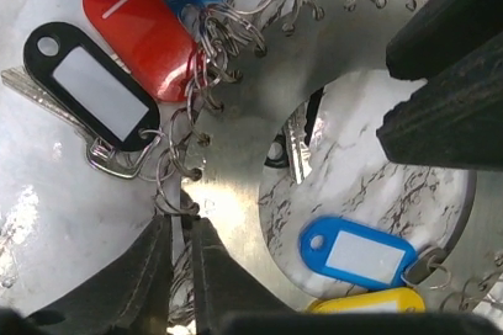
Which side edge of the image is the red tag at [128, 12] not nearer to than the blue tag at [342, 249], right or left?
right
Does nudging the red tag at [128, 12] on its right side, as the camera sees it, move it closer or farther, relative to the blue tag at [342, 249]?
farther
